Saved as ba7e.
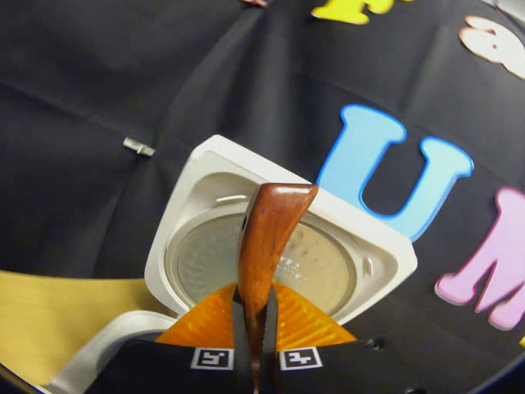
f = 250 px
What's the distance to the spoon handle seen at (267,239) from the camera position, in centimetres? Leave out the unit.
11.0
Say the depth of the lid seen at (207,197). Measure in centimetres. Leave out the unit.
19.7
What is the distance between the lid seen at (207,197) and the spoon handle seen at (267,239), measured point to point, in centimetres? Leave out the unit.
10.1
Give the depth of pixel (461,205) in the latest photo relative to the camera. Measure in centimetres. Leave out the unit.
40.5
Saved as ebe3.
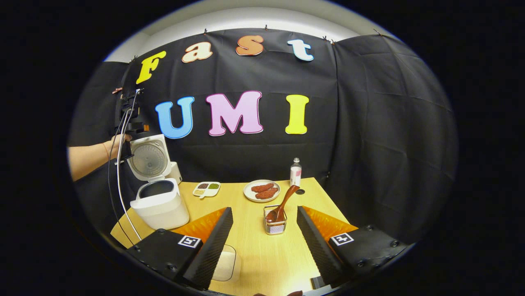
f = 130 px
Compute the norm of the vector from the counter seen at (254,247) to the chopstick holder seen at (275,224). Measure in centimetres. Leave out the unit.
12.6
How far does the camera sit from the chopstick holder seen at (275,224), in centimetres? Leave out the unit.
38.0
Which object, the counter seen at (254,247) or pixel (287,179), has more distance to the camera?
pixel (287,179)
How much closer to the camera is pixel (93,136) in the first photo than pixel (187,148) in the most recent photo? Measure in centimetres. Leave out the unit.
15.6
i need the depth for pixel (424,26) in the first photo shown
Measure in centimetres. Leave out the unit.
42.8
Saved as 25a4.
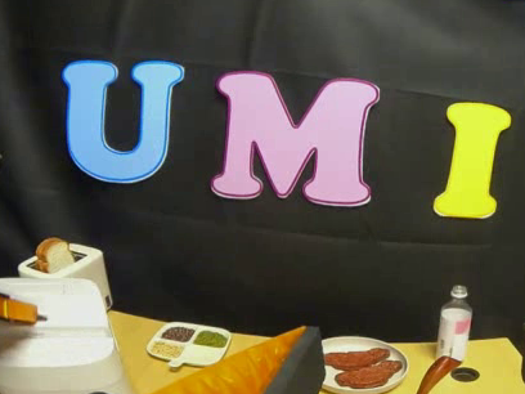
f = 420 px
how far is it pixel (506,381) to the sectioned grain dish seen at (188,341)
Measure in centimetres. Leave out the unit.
62.2
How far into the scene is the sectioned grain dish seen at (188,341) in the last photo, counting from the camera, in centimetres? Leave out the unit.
82.2
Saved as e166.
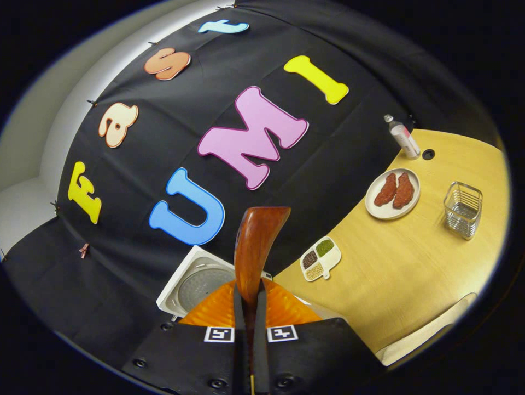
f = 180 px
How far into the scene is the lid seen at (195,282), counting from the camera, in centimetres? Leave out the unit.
37.9
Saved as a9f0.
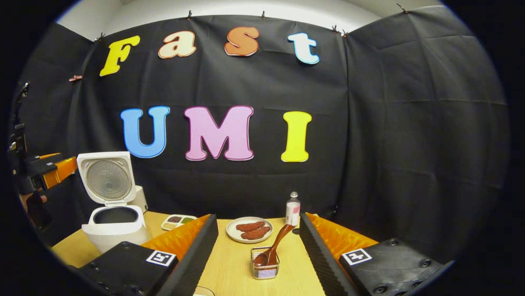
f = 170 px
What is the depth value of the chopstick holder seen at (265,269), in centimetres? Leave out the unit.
34.4
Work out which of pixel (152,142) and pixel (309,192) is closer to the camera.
pixel (152,142)
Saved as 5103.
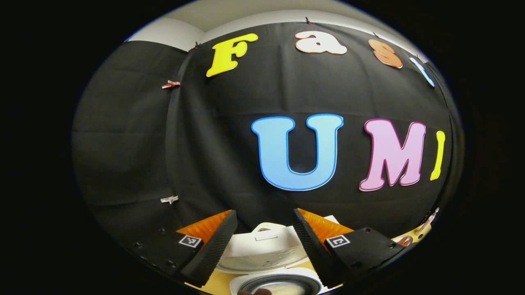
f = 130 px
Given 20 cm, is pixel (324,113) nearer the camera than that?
no
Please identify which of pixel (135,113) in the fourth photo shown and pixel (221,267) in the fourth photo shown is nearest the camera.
pixel (221,267) in the fourth photo shown
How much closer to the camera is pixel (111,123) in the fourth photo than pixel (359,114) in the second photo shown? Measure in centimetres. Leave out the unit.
18.0
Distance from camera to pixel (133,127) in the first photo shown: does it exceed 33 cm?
yes
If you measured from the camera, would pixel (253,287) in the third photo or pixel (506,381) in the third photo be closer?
pixel (506,381) in the third photo
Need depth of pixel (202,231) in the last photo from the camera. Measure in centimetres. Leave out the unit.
8.4
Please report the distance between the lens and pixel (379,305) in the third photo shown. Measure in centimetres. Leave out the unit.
94.2
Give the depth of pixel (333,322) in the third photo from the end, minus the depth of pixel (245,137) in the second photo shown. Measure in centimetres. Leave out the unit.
-78.5
